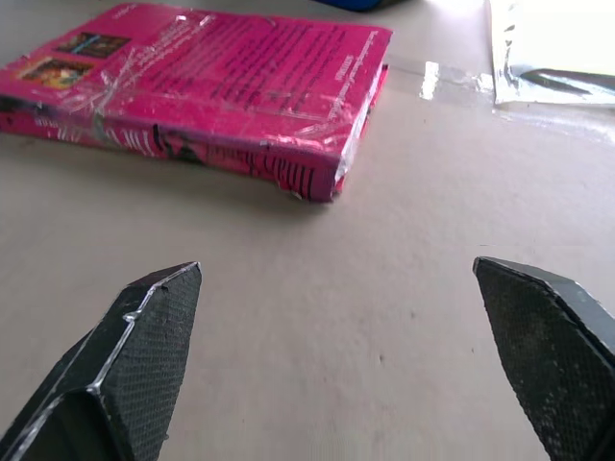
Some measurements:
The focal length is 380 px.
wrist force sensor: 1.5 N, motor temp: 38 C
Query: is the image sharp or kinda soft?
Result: It's a bit soft and grainy, with the fine print hard to read.
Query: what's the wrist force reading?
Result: The wrist force sensor reads 1.5 N.
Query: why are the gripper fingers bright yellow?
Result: They're not yellow, they're black.
Query: I need to know which of the pink book at x=211, y=67 and the point at x=327, y=256 is farther from the camera.
Result: the pink book at x=211, y=67
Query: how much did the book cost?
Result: Can't tell from the photo.
